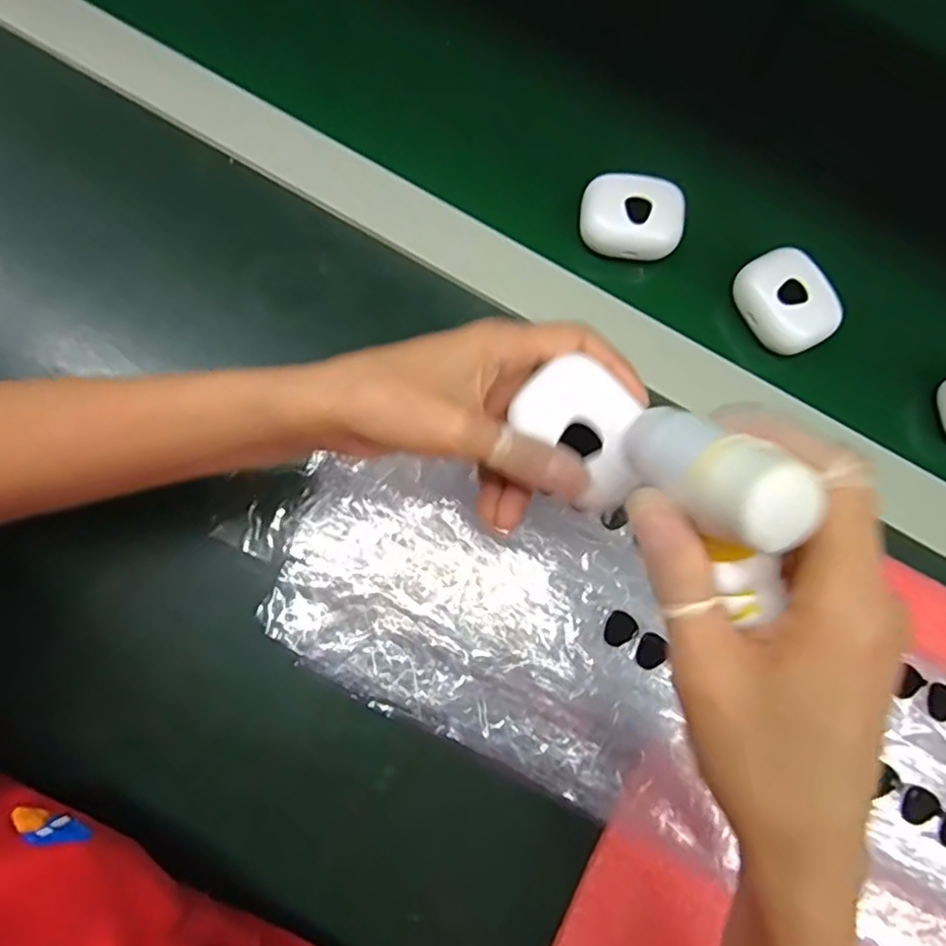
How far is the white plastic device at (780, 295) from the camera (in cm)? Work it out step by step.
Endpoints: (758, 256), (815, 346)
Physical span: about 6.1 cm
Span in the image = sqrt((815 - 758)^2 + (346 - 256)^2) = 107 px
Focal length: about 630 px
Depth = focal length * physical span / span in the image = 630 * 6.1 / 107 = 35.9 cm
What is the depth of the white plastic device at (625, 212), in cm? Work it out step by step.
Endpoints: (579, 217), (685, 217)
Physical span: about 6.3 cm
Span in the image = 685 - 579 = 106 px
Depth = focal length * physical span / span in the image = 630 * 6.3 / 106 = 37.4 cm
